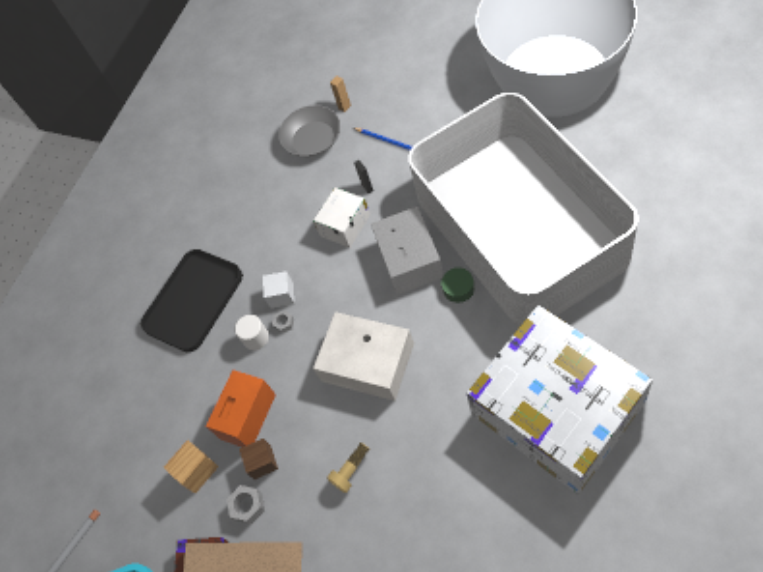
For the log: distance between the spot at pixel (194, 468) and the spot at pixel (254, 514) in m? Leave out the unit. 0.09
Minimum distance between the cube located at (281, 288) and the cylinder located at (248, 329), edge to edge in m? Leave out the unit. 0.03
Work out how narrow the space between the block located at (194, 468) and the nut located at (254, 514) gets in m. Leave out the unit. 0.05
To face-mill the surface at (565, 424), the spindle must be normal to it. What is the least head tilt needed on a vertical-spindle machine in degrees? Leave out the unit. 0
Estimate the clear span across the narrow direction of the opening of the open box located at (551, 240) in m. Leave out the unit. 0.18
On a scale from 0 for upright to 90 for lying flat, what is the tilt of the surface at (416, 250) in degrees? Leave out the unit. 89
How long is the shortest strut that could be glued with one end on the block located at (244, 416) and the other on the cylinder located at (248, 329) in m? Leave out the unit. 0.05
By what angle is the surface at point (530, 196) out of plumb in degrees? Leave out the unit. 90
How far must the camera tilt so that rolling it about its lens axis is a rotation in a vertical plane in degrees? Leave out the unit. 61
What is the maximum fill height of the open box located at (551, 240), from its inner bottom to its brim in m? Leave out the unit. 0.10
